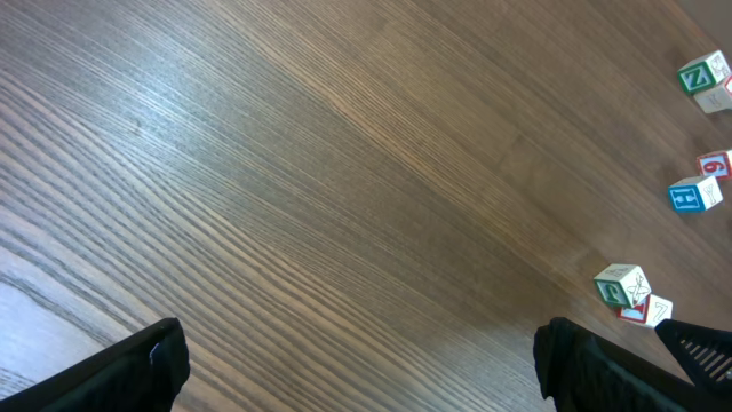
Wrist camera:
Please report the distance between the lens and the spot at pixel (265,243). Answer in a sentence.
The spot at pixel (265,243) appears at a camera distance of 28.4 cm.

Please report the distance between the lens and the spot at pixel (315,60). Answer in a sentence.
The spot at pixel (315,60) appears at a camera distance of 31.0 cm.

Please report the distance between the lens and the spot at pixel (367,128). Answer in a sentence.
The spot at pixel (367,128) appears at a camera distance of 31.7 cm.

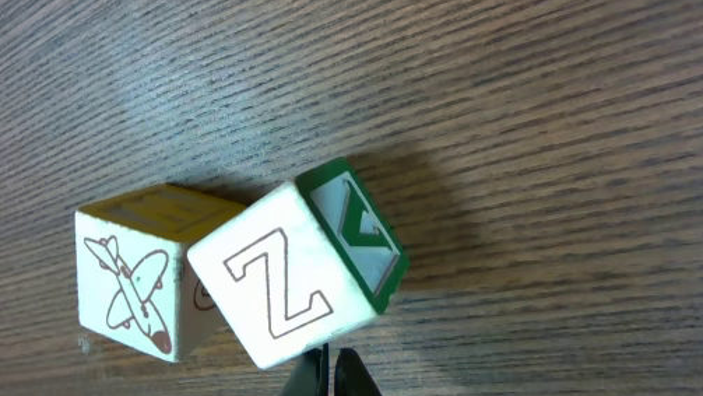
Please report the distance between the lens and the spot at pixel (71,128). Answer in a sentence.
The spot at pixel (71,128) appears at a camera distance of 13.1 cm.

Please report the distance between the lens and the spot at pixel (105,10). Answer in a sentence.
The spot at pixel (105,10) appears at a camera distance of 11.8 cm.

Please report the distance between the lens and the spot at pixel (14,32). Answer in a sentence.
The spot at pixel (14,32) appears at a camera distance of 12.9 cm.

